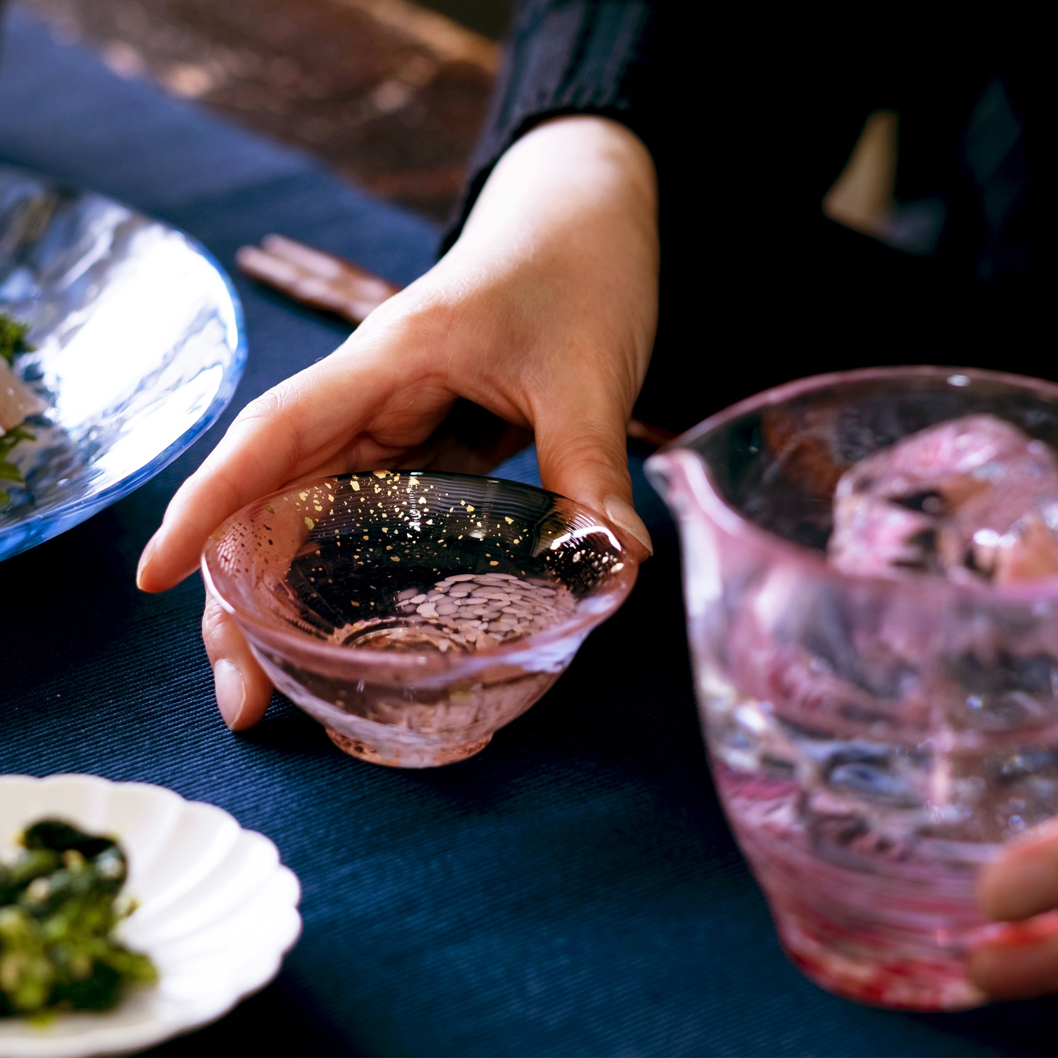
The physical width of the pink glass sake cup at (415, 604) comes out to 3.2 in.
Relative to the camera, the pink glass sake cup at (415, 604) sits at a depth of 14.6 in.
